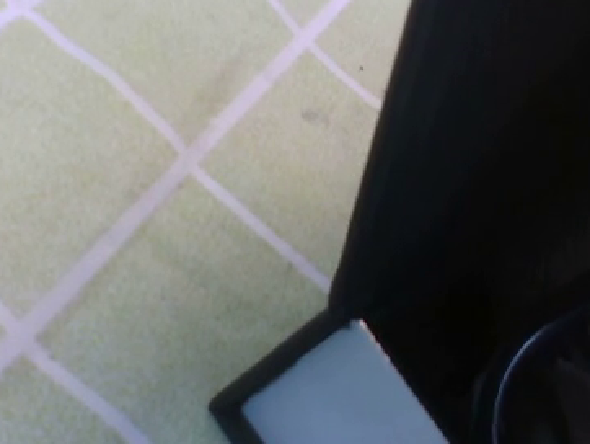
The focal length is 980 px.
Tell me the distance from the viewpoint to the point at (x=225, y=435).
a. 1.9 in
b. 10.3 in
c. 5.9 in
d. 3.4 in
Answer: c
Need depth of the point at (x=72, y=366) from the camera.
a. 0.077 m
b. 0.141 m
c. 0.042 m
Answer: b
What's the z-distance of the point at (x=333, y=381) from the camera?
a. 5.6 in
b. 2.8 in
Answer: a
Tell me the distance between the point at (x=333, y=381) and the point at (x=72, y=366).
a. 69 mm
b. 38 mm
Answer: b
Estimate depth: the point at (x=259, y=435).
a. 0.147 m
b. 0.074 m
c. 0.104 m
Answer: a
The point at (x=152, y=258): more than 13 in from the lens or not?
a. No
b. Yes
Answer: a
